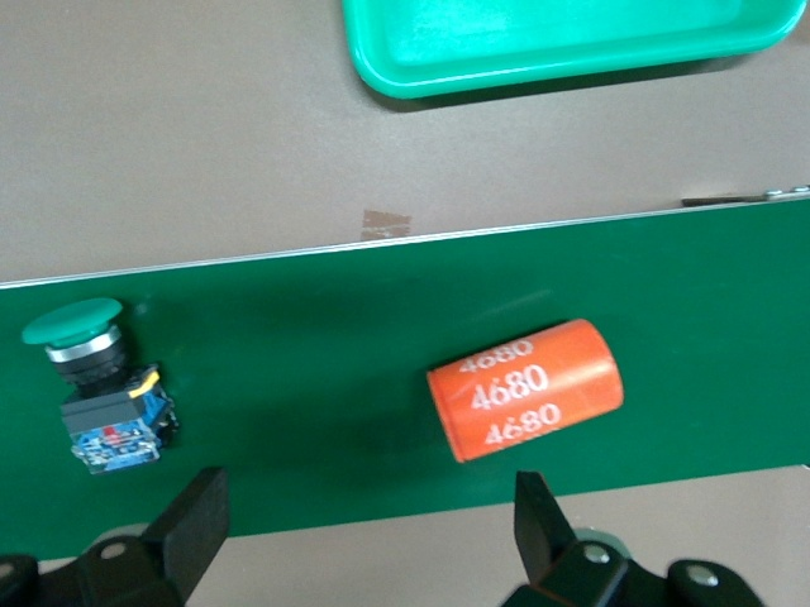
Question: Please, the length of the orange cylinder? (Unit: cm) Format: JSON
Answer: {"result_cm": 8.0}

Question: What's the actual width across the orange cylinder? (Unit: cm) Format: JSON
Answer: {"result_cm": 4.3}

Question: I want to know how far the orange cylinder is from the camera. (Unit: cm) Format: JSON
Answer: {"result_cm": 21.2}

